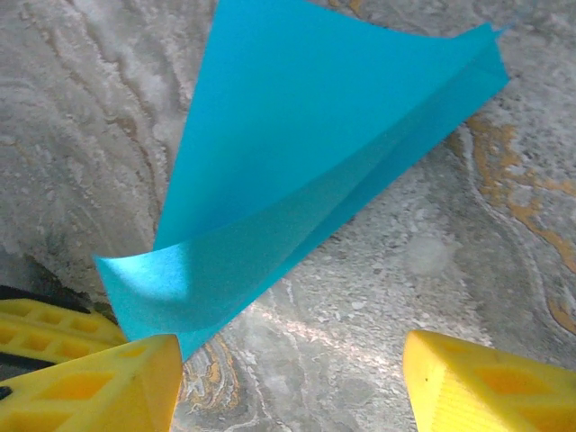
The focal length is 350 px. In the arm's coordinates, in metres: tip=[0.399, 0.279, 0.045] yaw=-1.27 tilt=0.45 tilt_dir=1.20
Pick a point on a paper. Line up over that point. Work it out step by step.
Paper: at (305, 152)
Spot straight below the gripper: (320, 308)
Error right in the picture ≈ -0.003 m
Error up in the picture ≈ 0.052 m
Picture right, in the arm's axes = (cos(yaw), sin(yaw)) = (cos(-1.27), sin(-1.27)) = (0.296, -0.955)
Picture up, in the arm's axes = (-sin(yaw), cos(yaw)) = (0.955, 0.296)
Move = error right × picture right + error up × picture up = -0.003 × (0.296, -0.955) + 0.052 × (0.955, 0.296) = (0.049, 0.018) m
Target = tip + move = (0.399, 0.279) + (0.049, 0.018) = (0.448, 0.297) m
Distance to move = √(0.049² + 0.018²) = 0.052 m
Lined up already (within 0.02 m)? 0.052 ≥ 0.02, so no
